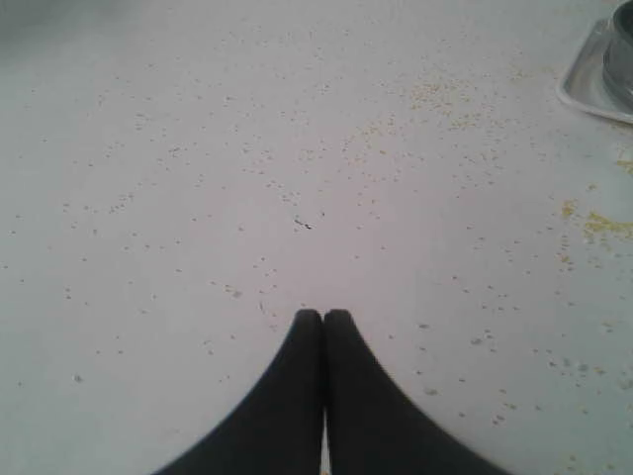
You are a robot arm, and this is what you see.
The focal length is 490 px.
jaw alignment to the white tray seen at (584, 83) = Right: 0.236 m, up: 0.029 m.
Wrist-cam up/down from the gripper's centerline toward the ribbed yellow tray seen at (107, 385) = Ribbed yellow tray not visible.
